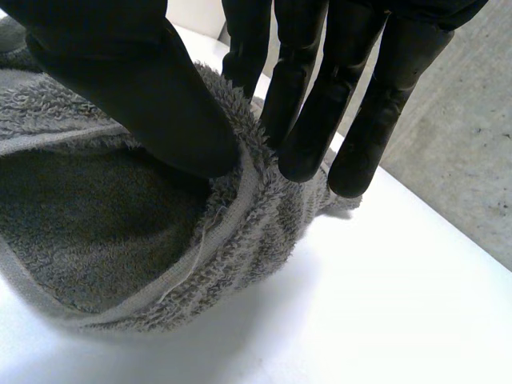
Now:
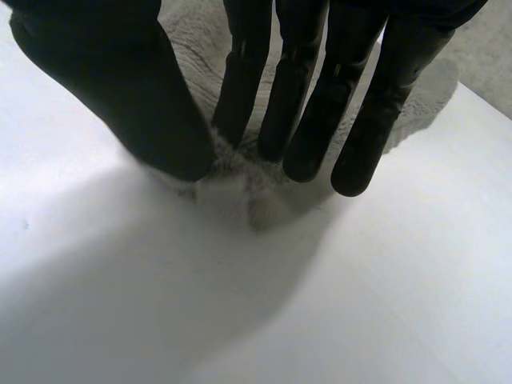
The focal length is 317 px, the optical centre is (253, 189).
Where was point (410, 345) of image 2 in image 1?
out of view
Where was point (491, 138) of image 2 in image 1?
out of view
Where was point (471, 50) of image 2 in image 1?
[511, 236]
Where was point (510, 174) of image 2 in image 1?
out of view
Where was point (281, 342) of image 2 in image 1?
out of view
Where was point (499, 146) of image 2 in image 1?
out of view
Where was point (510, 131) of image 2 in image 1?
out of view
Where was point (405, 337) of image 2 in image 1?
out of view
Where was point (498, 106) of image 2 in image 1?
out of view
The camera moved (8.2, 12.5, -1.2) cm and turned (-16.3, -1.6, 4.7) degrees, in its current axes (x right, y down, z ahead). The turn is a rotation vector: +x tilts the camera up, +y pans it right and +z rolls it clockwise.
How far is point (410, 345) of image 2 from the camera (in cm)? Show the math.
In image 1: out of view, so can't triangulate
Depth by eye ≈ 20.1 cm
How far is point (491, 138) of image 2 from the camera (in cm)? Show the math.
In image 1: out of view, so can't triangulate
Depth by eye ≈ 39.6 cm
